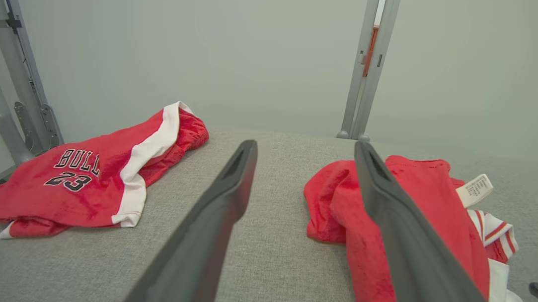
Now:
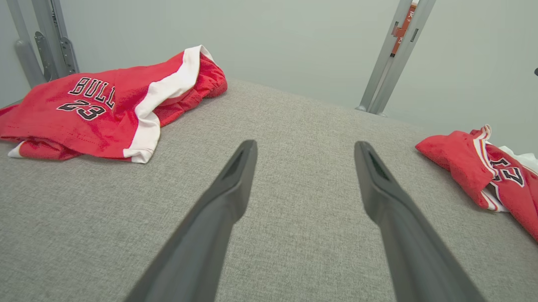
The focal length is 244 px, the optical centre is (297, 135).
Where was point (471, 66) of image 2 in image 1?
[436, 81]
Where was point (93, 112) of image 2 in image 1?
[80, 183]
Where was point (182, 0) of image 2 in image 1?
[158, 56]
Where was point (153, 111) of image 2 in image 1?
[138, 173]
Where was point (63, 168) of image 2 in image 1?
[54, 243]
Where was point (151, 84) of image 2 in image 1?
[133, 147]
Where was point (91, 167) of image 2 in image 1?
[82, 238]
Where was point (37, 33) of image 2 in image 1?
[16, 103]
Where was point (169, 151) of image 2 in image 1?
[157, 210]
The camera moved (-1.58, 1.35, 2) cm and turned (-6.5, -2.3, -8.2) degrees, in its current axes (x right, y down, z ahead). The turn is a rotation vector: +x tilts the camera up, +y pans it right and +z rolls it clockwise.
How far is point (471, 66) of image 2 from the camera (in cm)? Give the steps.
In image 1: (436, 81)
Lens distortion: small
Without the rotation = (436, 81) rotated by (6.5, 2.3, 8.2) degrees = (462, 72)
Parallax in x = 462 - 471 = -9 px, too small to triangulate
Depth ≈ 67.4 cm
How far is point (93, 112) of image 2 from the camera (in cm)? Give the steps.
In image 1: (80, 183)
Lens distortion: too large to triangulate
Depth ≈ 26.3 cm
